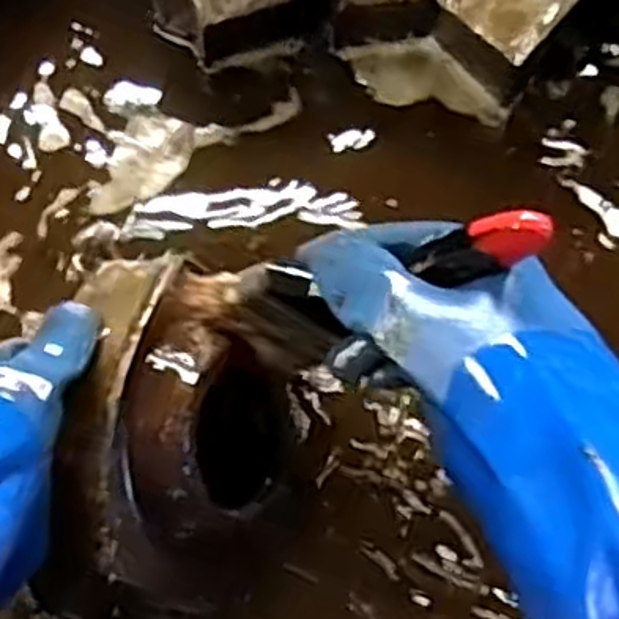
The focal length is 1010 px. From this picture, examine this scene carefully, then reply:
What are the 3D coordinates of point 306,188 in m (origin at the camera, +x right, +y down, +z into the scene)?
(-0.002, -0.069, 0.570)

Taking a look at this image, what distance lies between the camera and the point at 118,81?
0.588 m

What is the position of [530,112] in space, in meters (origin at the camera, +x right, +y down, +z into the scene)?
(0.128, -0.114, 0.581)

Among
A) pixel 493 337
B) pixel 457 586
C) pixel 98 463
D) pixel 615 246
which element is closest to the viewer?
pixel 493 337

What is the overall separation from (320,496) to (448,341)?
15.8 centimetres

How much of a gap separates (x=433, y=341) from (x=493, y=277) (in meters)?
0.038

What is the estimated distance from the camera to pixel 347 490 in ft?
1.709

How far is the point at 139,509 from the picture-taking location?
0.457m

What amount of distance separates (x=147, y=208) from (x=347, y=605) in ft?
0.773

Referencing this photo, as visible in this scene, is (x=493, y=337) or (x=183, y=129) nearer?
(x=493, y=337)

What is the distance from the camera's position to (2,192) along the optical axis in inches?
21.94

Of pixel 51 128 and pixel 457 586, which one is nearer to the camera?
pixel 457 586

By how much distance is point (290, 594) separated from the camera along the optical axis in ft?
1.669

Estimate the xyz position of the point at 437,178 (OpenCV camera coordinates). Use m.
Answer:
(0.072, -0.074, 0.571)

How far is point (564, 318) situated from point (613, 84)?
0.246m

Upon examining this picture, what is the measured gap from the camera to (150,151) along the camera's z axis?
570 millimetres

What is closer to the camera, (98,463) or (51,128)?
(98,463)

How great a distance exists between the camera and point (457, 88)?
0.582m

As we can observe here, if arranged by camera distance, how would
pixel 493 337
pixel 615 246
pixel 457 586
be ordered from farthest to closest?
pixel 615 246 → pixel 457 586 → pixel 493 337

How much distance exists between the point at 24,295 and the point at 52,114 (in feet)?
0.360

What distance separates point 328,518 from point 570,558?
0.194 m

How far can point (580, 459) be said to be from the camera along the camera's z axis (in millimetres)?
346

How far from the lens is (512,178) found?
0.571 meters
